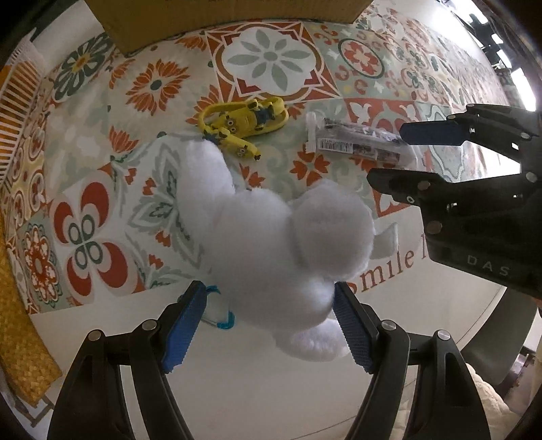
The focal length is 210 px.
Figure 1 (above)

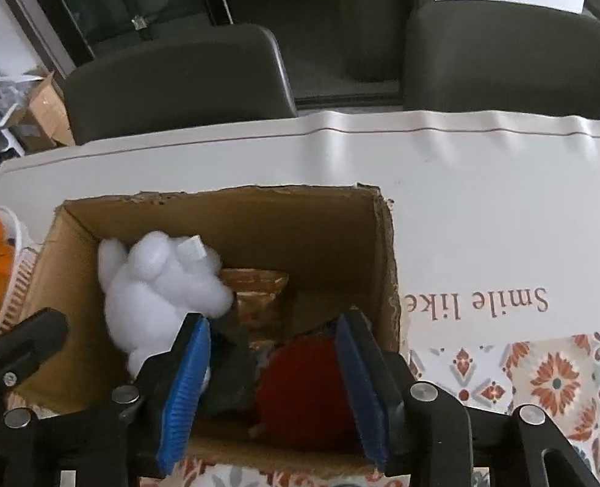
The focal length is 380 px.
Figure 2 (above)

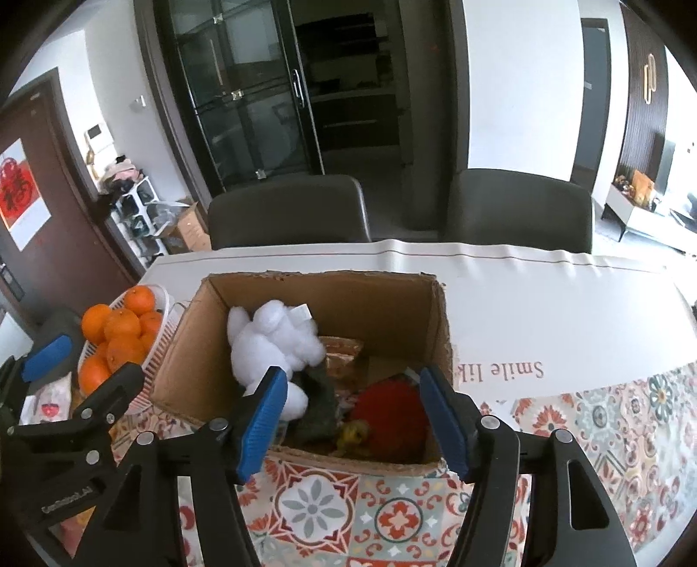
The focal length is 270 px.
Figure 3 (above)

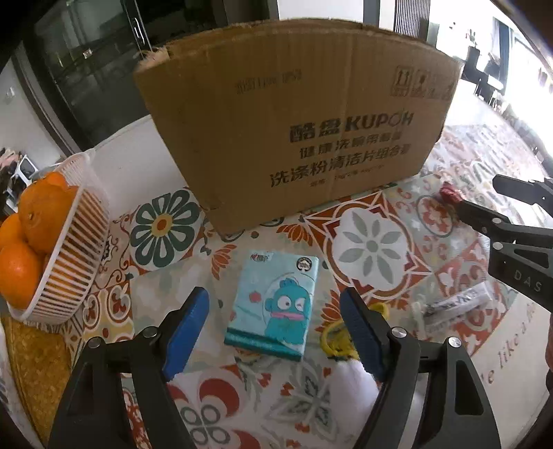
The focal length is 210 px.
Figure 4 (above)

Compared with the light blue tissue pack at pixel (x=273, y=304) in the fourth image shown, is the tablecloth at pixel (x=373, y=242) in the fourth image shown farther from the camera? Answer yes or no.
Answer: yes
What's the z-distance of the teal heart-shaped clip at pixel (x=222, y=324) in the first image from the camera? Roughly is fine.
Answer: 5 inches
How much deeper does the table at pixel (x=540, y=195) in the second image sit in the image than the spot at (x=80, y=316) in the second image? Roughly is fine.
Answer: 4 inches
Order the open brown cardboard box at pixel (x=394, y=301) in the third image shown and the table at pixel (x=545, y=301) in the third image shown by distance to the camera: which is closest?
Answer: the open brown cardboard box
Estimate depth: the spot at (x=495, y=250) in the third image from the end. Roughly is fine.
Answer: 13 inches
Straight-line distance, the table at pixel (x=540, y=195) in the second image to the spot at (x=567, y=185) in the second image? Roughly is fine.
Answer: 2 inches
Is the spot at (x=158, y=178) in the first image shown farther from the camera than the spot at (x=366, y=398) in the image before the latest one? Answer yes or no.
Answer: no
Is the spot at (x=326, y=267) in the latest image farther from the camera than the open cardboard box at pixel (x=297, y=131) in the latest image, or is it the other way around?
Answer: the spot at (x=326, y=267) in the latest image
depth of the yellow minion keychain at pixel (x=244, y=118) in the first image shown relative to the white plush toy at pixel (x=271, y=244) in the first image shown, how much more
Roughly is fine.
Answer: 1 inch
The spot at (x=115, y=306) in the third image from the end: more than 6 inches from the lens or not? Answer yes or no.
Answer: yes
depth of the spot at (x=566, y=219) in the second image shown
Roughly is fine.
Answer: 13 inches
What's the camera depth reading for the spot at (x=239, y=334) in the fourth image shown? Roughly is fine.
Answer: 5 inches
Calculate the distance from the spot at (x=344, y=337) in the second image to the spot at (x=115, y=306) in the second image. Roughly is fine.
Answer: 7 inches
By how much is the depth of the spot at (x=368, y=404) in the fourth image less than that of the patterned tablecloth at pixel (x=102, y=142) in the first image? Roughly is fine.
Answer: 1 inch
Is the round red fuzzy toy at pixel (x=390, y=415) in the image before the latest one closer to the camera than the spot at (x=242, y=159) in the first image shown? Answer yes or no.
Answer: no
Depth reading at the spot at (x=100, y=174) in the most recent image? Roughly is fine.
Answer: 11 inches
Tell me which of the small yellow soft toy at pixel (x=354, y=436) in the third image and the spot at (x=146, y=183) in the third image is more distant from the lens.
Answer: the spot at (x=146, y=183) in the third image
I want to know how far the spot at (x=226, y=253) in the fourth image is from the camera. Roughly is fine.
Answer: 7 inches
